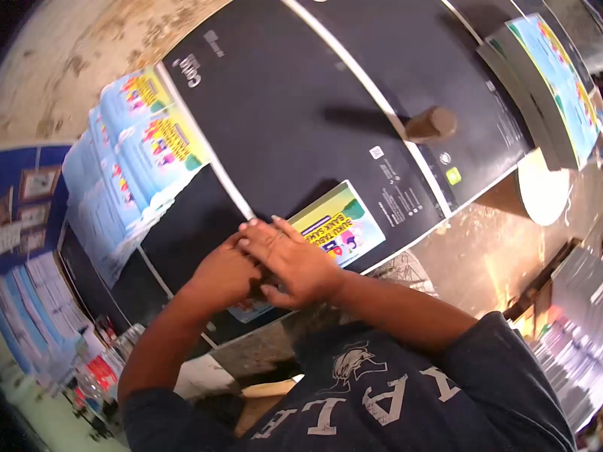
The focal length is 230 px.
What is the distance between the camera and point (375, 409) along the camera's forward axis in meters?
0.158

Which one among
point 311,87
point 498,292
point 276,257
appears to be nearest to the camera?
point 276,257

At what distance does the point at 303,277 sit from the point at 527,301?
1909 mm

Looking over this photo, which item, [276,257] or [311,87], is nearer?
[276,257]

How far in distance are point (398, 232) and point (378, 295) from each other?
0.367ft

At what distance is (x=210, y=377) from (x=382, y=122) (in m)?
2.071

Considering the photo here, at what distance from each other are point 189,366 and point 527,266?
2.679 metres

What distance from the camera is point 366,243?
0.344m

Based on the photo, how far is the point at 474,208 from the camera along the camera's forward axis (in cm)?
101.3

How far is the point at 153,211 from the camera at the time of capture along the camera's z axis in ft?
1.217

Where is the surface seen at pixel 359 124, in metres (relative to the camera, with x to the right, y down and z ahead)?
(0.089, -0.161, 0.334)

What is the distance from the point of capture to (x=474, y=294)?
3.718 ft

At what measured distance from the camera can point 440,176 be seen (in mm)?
323

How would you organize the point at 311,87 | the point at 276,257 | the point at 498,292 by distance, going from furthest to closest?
1. the point at 498,292
2. the point at 311,87
3. the point at 276,257

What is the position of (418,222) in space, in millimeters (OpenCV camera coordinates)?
(190, -6, 345)

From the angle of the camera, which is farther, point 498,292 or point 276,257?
point 498,292

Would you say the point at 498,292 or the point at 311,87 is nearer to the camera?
the point at 311,87

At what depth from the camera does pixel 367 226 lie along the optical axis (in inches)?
13.15

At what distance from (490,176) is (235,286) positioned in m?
0.459

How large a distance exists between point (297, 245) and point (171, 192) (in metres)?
0.253

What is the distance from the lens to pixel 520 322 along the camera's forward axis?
0.924 m

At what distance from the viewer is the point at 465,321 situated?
0.222m

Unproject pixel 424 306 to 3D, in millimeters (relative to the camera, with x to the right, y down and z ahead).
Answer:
(167, 111, 272)
